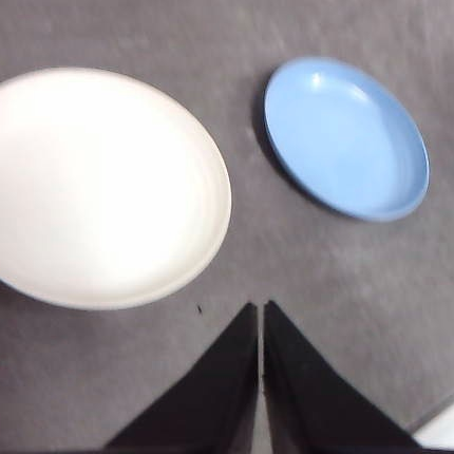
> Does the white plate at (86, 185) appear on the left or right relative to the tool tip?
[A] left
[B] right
[A] left
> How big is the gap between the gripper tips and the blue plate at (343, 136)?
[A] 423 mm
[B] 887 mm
[A] 423 mm
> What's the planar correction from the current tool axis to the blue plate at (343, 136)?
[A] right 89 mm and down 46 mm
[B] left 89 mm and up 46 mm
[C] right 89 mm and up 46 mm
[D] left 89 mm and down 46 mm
[A] right 89 mm and down 46 mm
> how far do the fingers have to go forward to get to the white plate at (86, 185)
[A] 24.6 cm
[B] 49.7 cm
[A] 24.6 cm
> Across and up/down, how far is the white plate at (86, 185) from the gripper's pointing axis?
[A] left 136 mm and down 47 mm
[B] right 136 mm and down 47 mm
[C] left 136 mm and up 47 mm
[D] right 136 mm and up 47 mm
[A] left 136 mm and down 47 mm
